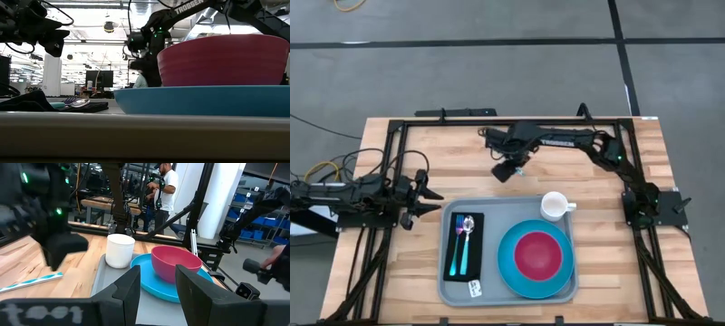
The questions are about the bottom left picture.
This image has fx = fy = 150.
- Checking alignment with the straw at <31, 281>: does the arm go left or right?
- Left!
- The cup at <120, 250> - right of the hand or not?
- no
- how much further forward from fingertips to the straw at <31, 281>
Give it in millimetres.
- Looks like 187 millimetres.
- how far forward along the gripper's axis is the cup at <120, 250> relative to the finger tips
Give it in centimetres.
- 30.4 centimetres more.
